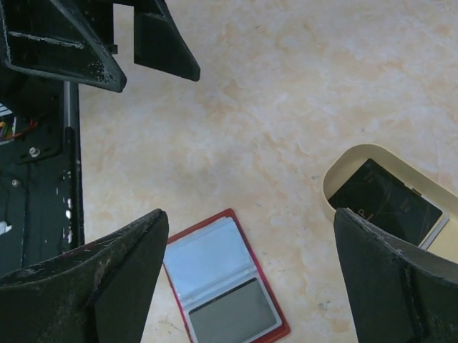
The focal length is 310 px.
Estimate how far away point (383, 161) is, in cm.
37.7
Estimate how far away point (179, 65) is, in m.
0.284
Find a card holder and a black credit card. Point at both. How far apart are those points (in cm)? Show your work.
Card holder: pixel (230, 310), depth ≈ 33.7 cm
Black credit card: pixel (373, 193), depth ≈ 37.1 cm
Gap across the image ≈ 21.1 cm
Depth gap = 37.1 - 33.7 = 3.4 cm
Total distance = sqrt(gap across the image^2 + depth gap^2) = sqrt(21.1^2 + 3.4^2) = 21.4 cm
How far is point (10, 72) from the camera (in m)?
0.395
